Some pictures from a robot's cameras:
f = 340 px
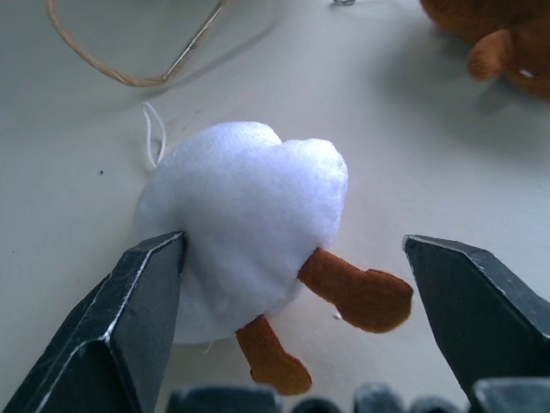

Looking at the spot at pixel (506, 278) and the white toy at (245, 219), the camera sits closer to the spot at pixel (506, 278).
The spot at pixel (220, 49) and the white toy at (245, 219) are 136mm apart.
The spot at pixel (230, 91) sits 177mm from the camera.
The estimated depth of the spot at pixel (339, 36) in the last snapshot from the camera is 189mm.
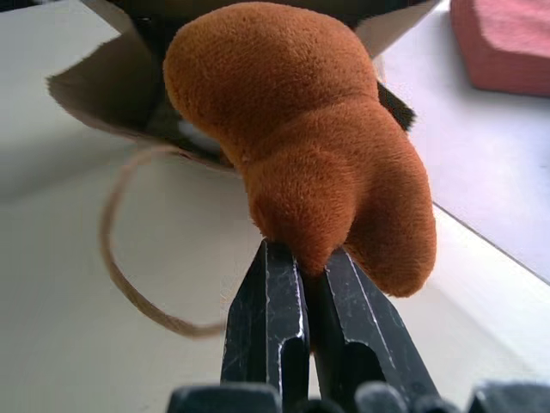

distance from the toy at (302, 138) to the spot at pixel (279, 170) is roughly 13mm
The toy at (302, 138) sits 95mm from the camera.
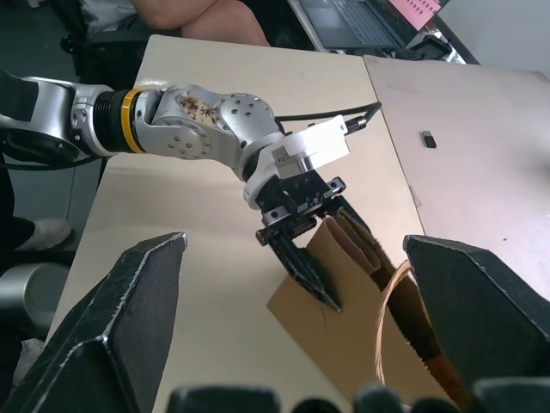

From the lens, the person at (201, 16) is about 774mm away.
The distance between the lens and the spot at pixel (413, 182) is 469mm.
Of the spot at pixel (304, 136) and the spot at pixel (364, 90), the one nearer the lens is the spot at pixel (304, 136).
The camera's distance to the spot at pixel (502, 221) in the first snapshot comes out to 137mm.
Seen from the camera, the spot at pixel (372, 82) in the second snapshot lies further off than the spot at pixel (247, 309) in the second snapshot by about 46mm.
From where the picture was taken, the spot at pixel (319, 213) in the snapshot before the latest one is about 80mm away.
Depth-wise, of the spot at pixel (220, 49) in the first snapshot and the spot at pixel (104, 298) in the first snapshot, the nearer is the spot at pixel (104, 298) in the first snapshot.
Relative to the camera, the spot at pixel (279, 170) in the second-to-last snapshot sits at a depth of 90mm.
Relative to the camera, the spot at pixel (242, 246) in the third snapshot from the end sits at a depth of 93mm.
